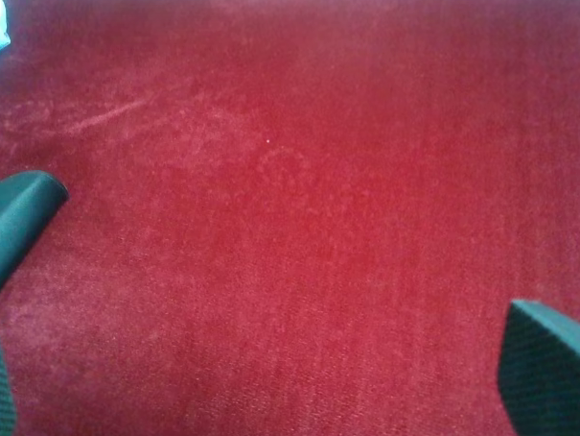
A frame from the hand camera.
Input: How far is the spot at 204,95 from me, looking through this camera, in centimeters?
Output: 53.9 centimeters
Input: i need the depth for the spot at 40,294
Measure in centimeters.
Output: 43.1 centimeters
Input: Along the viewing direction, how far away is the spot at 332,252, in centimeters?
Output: 43.6 centimeters
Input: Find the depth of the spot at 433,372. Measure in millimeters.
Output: 380 millimeters
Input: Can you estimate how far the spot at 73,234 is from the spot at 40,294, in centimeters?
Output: 5.3 centimeters
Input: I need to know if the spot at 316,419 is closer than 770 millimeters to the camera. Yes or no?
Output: Yes
